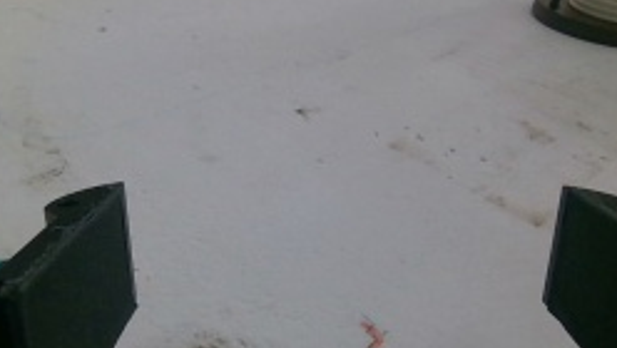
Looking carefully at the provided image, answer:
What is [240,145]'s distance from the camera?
0.239m

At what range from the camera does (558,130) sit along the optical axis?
0.278 meters

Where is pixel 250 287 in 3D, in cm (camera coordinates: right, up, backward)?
(-1.9, -3.6, -16.9)

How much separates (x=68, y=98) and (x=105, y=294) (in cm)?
20.0

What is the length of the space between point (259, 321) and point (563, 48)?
0.318m

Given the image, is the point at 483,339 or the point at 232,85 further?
the point at 232,85

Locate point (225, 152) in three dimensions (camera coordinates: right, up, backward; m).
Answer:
(-0.036, 0.009, -0.233)

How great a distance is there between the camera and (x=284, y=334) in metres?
0.155

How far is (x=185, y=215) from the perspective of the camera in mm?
196

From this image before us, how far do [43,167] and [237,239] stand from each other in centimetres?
8.8

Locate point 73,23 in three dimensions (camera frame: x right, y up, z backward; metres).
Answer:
(-0.149, 0.095, -0.343)

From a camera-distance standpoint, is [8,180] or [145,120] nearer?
[8,180]

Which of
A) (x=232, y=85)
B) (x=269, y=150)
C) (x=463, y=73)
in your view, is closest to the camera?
(x=269, y=150)

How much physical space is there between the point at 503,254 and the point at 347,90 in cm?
13.4

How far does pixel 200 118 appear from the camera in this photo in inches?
10.13

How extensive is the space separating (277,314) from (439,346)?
0.049 meters

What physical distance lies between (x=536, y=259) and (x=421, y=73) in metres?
0.157

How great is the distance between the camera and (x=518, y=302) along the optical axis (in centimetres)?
17.5

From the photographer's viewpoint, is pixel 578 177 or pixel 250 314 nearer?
pixel 250 314

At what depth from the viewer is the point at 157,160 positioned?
0.224 meters

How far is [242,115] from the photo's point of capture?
0.262 meters

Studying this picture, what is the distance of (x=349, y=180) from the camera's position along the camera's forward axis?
225 mm

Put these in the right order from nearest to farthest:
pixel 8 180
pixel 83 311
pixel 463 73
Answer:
1. pixel 83 311
2. pixel 8 180
3. pixel 463 73
